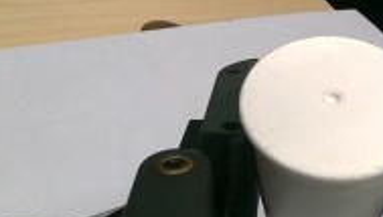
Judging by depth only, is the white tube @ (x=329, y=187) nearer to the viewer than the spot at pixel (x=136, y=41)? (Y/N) Y
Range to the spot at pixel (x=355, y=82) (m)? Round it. 0.08 metres
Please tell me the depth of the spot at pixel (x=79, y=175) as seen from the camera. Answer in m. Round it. 0.28 metres
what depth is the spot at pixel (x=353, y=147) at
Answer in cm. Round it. 7 centimetres
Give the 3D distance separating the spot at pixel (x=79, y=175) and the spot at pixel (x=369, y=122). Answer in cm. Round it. 23 centimetres
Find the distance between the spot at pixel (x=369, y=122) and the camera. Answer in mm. 74 millimetres
